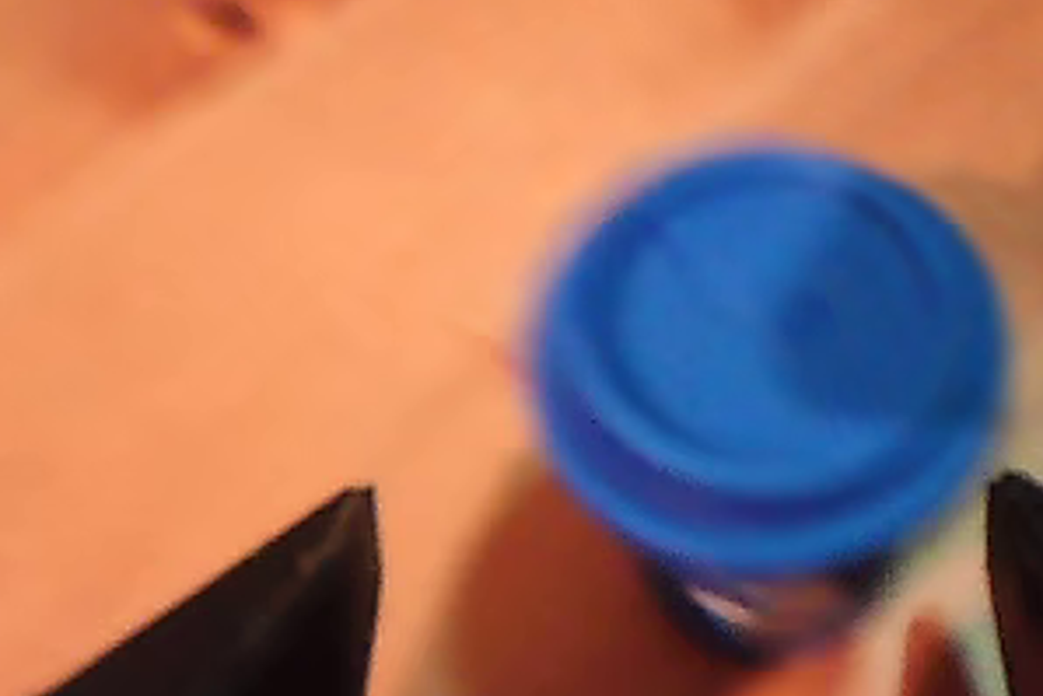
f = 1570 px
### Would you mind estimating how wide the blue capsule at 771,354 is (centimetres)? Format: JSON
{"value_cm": 3.4}

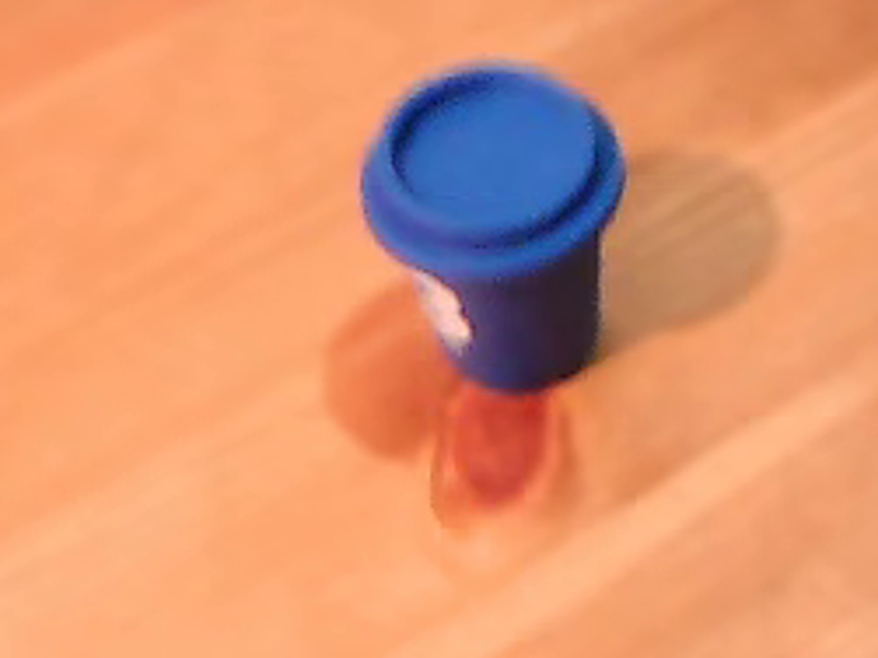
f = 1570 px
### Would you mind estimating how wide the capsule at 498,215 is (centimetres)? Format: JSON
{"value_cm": 3.4}

